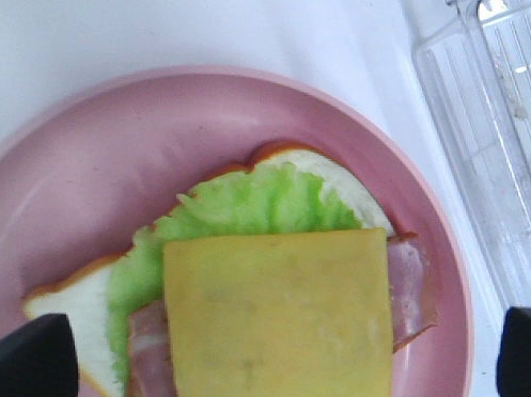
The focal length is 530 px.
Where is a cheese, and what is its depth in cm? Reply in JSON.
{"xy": [281, 317], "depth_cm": 18.9}
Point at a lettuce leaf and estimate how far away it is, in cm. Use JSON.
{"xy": [266, 200], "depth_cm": 20.0}
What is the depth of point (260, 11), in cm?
22.7
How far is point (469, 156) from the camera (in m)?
0.267
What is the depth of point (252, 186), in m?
0.199
